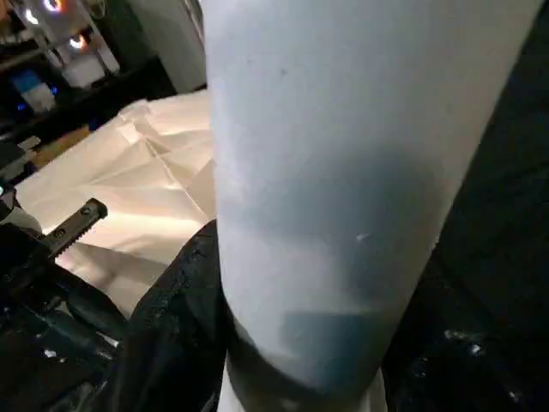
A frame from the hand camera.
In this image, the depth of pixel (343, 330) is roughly 2.5 in.
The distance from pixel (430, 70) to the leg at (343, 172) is 0.6 in.
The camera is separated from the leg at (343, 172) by 1.8 in.
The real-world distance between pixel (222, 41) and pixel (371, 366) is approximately 2.7 in.
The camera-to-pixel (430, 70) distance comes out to 1.5 in.
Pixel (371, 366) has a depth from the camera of 2.9 in.
